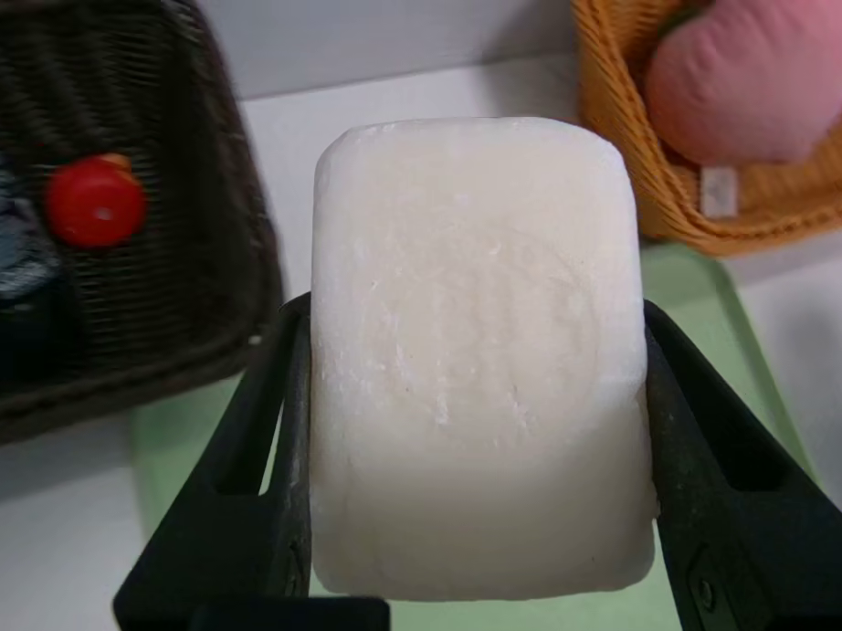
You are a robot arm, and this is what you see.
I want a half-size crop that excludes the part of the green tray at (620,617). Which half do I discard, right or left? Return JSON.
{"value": "right"}

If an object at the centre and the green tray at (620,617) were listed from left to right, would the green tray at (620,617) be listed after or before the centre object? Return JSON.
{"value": "after"}

